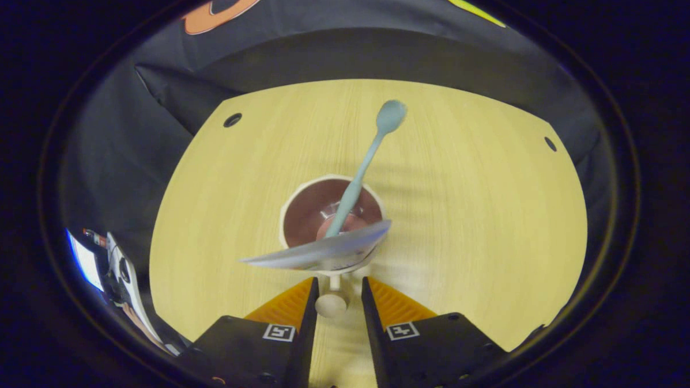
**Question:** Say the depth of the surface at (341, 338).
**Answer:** 17.5 centimetres

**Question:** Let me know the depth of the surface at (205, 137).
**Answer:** 37.4 centimetres

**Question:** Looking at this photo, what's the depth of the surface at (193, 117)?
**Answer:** 47.6 centimetres

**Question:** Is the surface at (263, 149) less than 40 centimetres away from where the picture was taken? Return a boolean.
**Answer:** true

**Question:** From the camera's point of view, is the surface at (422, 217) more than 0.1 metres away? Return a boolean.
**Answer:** true

